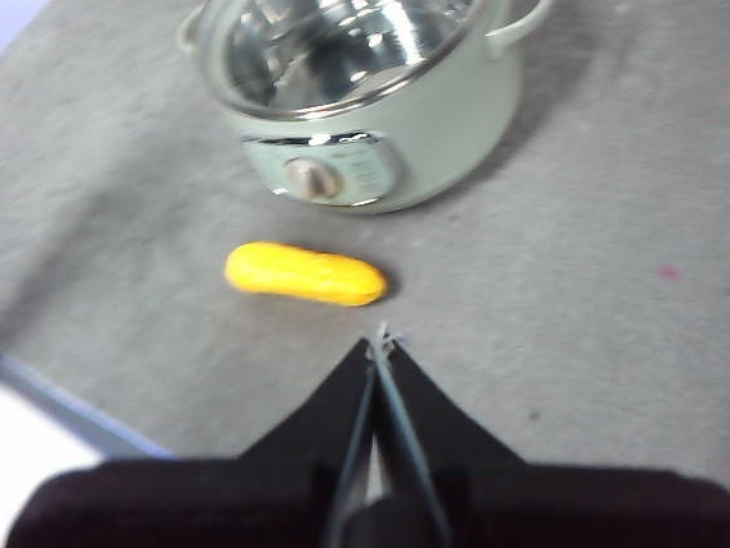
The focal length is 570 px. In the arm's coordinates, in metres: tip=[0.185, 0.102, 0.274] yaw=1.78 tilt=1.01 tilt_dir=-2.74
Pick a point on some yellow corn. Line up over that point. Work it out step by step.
Yellow corn: pixel (260, 266)
Where the gripper would land: (504, 527)
Gap right in the picture ≈ -0.162 m
Gap up in the picture ≈ 0.181 m
Picture right, in the arm's axes = (cos(yaw), sin(yaw)) = (cos(1.78), sin(1.78)) = (-0.208, 0.978)
Picture up, in the arm's axes = (-sin(yaw), cos(yaw)) = (-0.978, -0.208)
Move = gap right × picture right + gap up × picture up = -0.162 × (-0.208, 0.978) + 0.181 × (-0.978, -0.208) = (-0.143, -0.196) m
Goal = tip + move = (0.185, 0.102) + (-0.143, -0.196) = (0.042, -0.094) m
Distance to move = √((-0.143)² + (-0.196)²) = 0.243 m
Lined up already (within 0.02 m)? 0.243 ≥ 0.02, so no
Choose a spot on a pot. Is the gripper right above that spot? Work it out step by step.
Pot: pixel (360, 56)
Where the gripper would land: (504, 527)
Gap right in the picture ≈ -0.080 m
Gap up in the picture ≈ 0.374 m
Picture right, in the arm's axes = (cos(yaw), sin(yaw)) = (cos(1.78), sin(1.78)) = (-0.208, 0.978)
Picture up, in the arm's axes = (-sin(yaw), cos(yaw)) = (-0.978, -0.208)
Move = gap right × picture right + gap up × picture up = -0.080 × (-0.208, 0.978) + 0.374 × (-0.978, -0.208) = (-0.349, -0.156) m
Goal = tip + move = (0.185, 0.102) + (-0.349, -0.156) = (-0.164, -0.054) m
Distance to move = √((-0.349)² + (-0.156)²) = 0.382 m
Lined up (within 0.02 m)? 0.382 ≥ 0.02, so no
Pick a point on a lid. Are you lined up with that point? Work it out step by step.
Lid: pixel (323, 23)
Where the gripper would land: (504, 527)
Gap right in the picture ≈ -0.105 m
Gap up in the picture ≈ 0.387 m
Picture right, in the arm's axes = (cos(yaw), sin(yaw)) = (cos(1.78), sin(1.78)) = (-0.208, 0.978)
Picture up, in the arm's axes = (-sin(yaw), cos(yaw)) = (-0.978, -0.208)
Move = gap right × picture right + gap up × picture up = -0.105 × (-0.208, 0.978) + 0.387 × (-0.978, -0.208) = (-0.357, -0.183) m
Goal = tip + move = (0.185, 0.102) + (-0.357, -0.183) = (-0.172, -0.081) m
Distance to move = √((-0.357)² + (-0.183)²) = 0.401 m
Lined up (within 0.02 m)? 0.401 ≥ 0.02, so no
